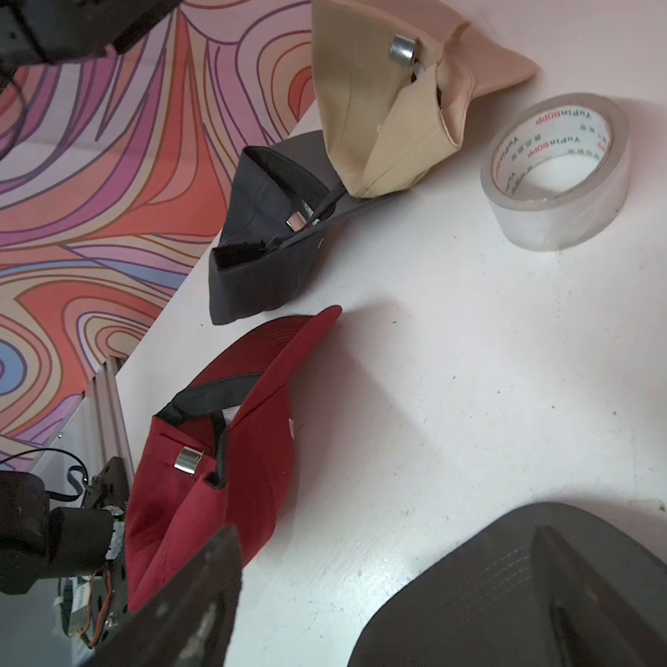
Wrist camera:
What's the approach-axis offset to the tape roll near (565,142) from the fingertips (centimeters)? 27.5
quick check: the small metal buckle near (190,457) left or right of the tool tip left
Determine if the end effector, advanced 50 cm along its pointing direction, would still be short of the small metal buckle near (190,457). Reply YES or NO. NO
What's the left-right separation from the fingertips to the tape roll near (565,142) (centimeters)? right by 14.0
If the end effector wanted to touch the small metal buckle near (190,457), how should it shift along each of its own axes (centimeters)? left by 17.8 / down by 15.2 / forward by 18.7
